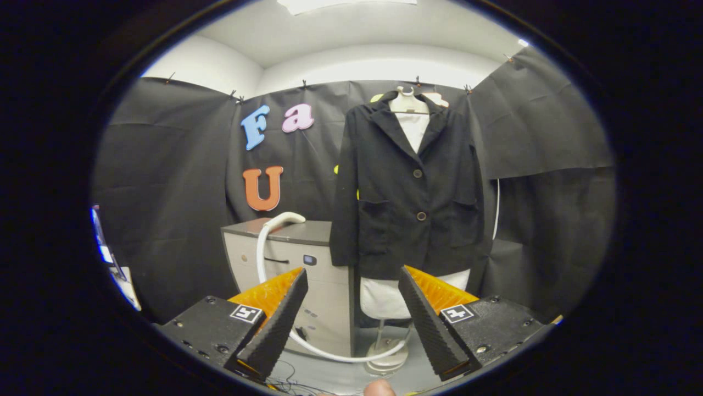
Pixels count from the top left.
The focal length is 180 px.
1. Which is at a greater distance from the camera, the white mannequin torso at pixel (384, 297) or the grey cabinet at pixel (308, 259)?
grey cabinet
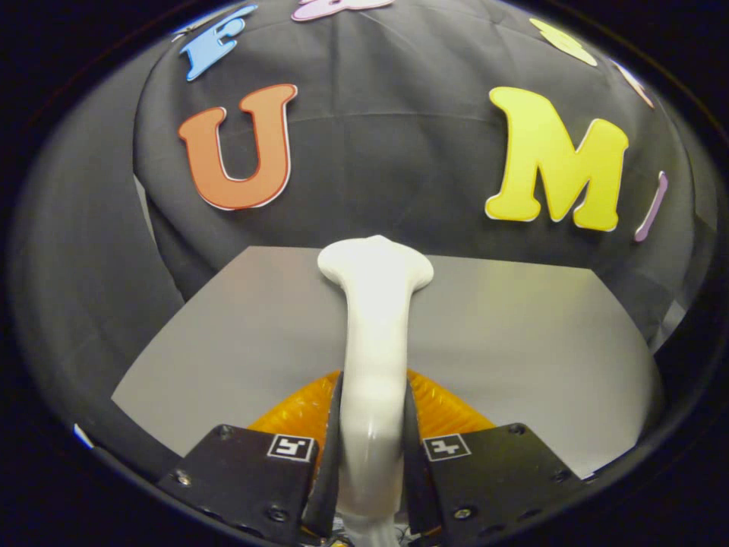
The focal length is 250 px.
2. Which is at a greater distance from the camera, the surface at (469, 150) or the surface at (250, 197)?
surface at (250, 197)
